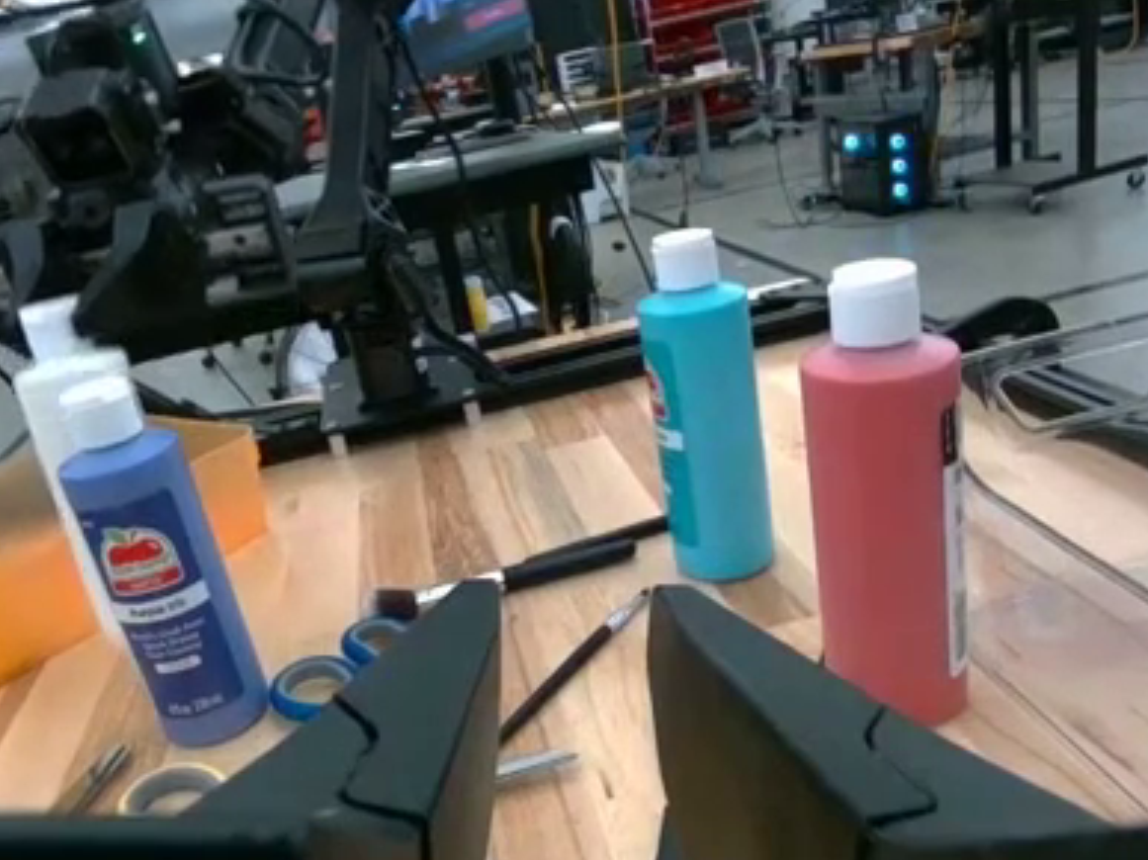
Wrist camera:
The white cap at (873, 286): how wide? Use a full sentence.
From the image, the width of the white cap at (873, 286) is estimated at 2.6 cm.
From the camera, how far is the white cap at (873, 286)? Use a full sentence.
Along the camera's viewing axis, the white cap at (873, 286) is 29.8 cm out.
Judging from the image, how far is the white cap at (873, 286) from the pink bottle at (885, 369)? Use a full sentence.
The distance separating the white cap at (873, 286) and the pink bottle at (885, 369) is roughly 2.6 cm.
